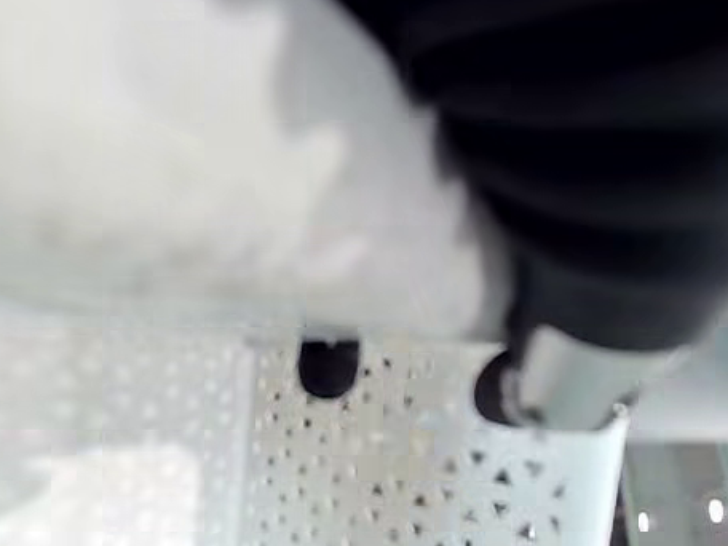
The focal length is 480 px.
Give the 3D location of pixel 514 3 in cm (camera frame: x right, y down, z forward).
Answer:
(1.4, -2.5, 4.9)

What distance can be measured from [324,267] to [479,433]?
0.115 metres

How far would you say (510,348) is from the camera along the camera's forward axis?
0.269 ft

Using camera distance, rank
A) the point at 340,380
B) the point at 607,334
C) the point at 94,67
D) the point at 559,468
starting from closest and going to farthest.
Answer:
1. the point at 94,67
2. the point at 607,334
3. the point at 559,468
4. the point at 340,380

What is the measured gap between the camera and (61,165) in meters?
0.039

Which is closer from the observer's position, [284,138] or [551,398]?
[284,138]

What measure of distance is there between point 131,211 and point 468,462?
14.0 cm

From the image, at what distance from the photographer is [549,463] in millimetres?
142

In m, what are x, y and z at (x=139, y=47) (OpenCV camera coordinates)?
(-0.019, -0.019, 0.040)

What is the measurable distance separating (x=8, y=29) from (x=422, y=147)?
4.2cm

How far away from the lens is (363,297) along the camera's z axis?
0.063 meters

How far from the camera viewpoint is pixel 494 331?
83mm

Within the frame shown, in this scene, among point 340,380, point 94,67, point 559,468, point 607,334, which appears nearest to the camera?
point 94,67

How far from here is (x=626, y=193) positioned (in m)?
0.047

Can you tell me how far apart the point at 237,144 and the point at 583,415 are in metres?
0.065

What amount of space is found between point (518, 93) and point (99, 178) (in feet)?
0.137

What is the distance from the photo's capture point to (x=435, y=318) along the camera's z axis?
0.076m

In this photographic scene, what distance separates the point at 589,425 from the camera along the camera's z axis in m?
0.078

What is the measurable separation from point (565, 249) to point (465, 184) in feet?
0.053

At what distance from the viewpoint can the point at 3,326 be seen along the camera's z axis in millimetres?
128

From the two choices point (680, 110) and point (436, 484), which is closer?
point (680, 110)

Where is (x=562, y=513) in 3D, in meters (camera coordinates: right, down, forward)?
(0.058, 0.070, 0.141)
